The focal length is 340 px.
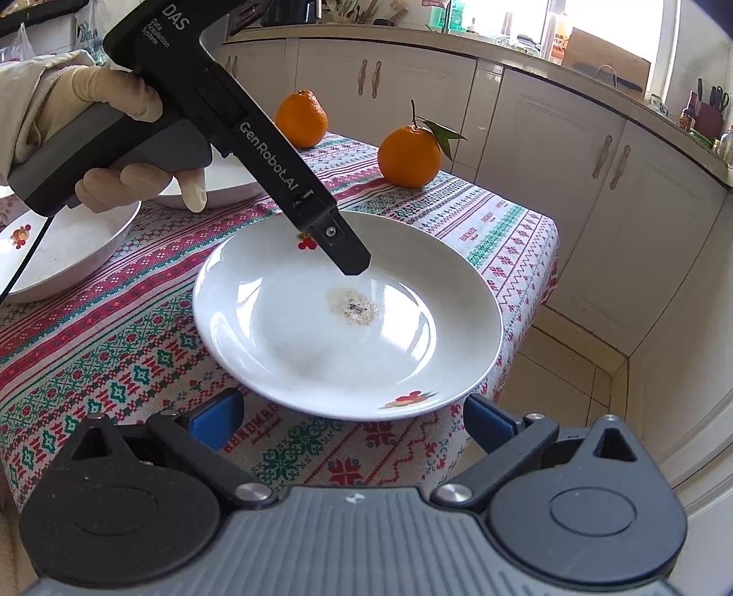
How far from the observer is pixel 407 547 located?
4.4cm

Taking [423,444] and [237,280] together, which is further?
[237,280]

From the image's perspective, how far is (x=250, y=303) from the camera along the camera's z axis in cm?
20.6

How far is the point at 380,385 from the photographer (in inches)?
6.47

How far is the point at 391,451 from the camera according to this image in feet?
0.513

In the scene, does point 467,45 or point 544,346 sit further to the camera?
point 544,346

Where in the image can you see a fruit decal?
(20, 236)

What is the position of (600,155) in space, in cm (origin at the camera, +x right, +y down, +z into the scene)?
(68.8, -44.5, 69.4)

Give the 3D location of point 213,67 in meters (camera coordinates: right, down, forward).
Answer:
(-0.057, -0.101, 0.103)

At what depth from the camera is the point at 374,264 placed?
254 millimetres

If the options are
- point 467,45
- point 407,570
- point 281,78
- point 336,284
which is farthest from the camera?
point 281,78

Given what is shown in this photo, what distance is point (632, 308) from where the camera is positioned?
827mm

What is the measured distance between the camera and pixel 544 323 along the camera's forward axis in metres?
1.067

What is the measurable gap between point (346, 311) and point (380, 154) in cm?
26.9

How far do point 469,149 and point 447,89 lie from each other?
21.1cm

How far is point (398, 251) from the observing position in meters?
0.252

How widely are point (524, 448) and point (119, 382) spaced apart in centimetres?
19.4

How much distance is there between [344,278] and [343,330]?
0.050 metres
